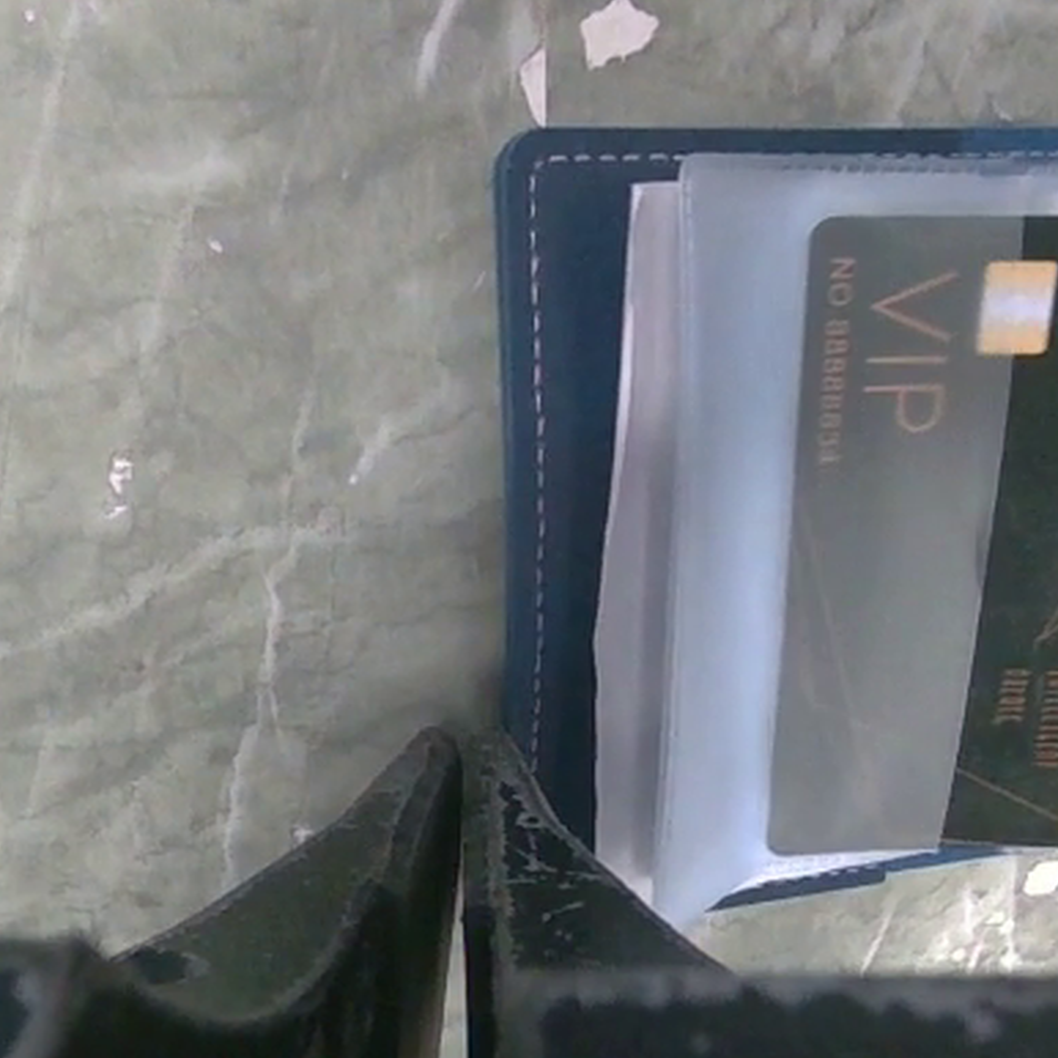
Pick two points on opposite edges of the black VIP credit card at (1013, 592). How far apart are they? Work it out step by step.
True size ~ 8.3 cm
Edge pixels: (996, 841), (1041, 218)
Apparent size = sqrt((1041 - 996)**2 + (841 - 218)**2) = 625 px
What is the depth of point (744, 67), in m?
0.135
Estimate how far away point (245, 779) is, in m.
0.146
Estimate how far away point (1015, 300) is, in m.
0.140
